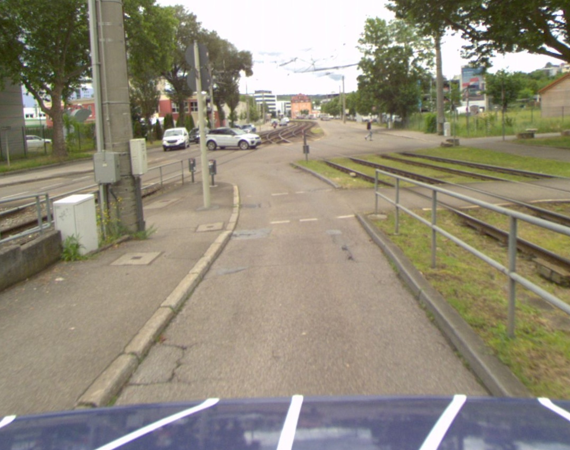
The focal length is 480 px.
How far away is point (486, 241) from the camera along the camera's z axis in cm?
855

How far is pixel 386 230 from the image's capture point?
8655 millimetres

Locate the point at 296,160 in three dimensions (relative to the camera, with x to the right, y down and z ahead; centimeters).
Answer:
(64, -344, 2521)

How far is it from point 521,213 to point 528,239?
1765mm

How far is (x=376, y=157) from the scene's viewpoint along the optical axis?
24743 millimetres

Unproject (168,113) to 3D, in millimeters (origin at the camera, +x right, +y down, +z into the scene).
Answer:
(-19275, -18655, 78633)

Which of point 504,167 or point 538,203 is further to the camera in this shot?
point 504,167

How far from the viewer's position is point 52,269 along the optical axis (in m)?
6.44

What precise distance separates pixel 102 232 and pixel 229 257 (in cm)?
215

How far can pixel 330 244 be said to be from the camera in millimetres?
8006

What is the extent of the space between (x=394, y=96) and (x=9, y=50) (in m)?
42.9

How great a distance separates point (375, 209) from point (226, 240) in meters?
3.84

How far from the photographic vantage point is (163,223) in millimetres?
11464

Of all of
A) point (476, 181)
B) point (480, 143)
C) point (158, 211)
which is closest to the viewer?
point (158, 211)

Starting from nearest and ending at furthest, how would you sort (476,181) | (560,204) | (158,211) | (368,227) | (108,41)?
(108,41) < (368,227) < (560,204) < (158,211) < (476,181)

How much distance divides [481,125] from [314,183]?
88.6 feet

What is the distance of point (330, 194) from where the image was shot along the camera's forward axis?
529 inches

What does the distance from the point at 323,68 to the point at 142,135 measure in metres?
28.1

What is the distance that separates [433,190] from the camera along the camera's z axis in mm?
13063

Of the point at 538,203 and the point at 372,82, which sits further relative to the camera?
the point at 372,82

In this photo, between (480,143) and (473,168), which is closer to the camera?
(473,168)

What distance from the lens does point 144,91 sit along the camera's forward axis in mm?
49268

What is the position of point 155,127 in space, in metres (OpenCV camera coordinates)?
(-16.77, -12.88, 62.34)
